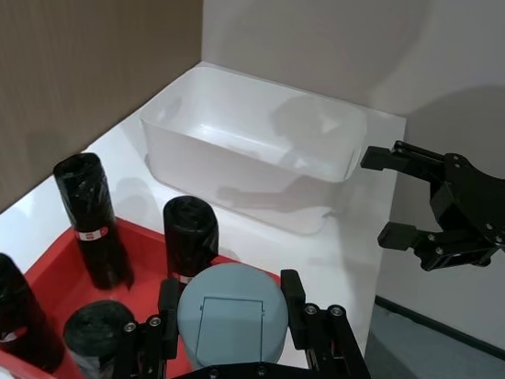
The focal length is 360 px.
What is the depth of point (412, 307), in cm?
104.5
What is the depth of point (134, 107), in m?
0.72
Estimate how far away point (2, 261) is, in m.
0.27
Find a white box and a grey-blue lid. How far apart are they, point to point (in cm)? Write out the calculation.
White box: at (267, 151), depth ~ 63.5 cm
Grey-blue lid: at (233, 308), depth ~ 16.1 cm
Offset across the image ~ 12.5 cm
Depth offset = 63.5 - 16.1 = 47.4 cm
Straight-line distance = sqrt(offset across the image**2 + depth offset**2) = sqrt(12.5**2 + 47.4**2) = 49.0 cm
